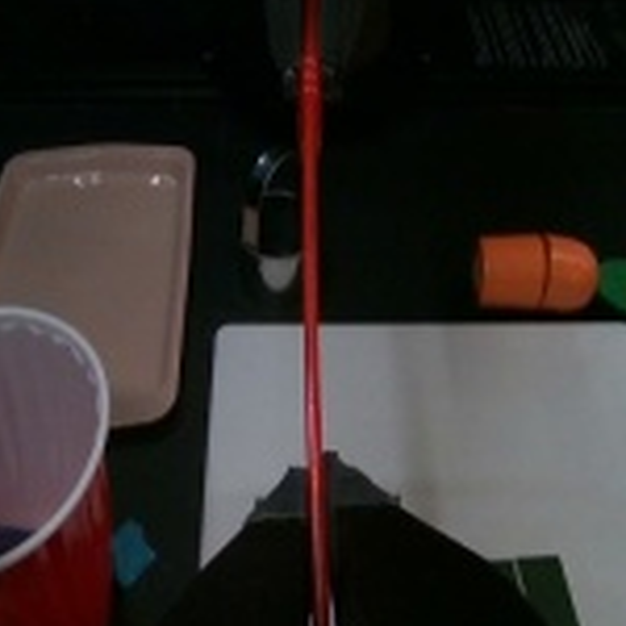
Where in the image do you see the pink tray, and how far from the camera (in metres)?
(98, 244), 0.500 metres

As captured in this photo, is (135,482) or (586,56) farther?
(586,56)

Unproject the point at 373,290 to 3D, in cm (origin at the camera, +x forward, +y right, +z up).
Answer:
(46.8, 4.3, 1.2)

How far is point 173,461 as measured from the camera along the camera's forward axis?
378 millimetres

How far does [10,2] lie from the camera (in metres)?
0.762

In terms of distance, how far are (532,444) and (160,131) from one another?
1.300ft

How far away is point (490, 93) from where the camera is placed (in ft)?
2.068

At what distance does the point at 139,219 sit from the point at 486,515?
1.047 ft

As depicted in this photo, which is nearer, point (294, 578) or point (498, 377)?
point (294, 578)

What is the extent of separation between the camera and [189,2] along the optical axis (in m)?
0.755

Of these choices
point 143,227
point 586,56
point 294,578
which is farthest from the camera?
point 586,56

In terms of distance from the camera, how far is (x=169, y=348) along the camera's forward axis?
16.92 inches

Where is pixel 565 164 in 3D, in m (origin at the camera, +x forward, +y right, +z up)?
(0.564, 0.216, 0.094)

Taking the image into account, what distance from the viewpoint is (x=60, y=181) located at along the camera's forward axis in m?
0.547

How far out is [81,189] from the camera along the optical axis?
1.776 feet

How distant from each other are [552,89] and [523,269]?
9.97 inches

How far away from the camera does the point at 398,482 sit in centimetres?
36.4

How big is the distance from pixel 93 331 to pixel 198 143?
0.651 feet

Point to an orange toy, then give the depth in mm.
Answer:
(527, 269), 440 mm
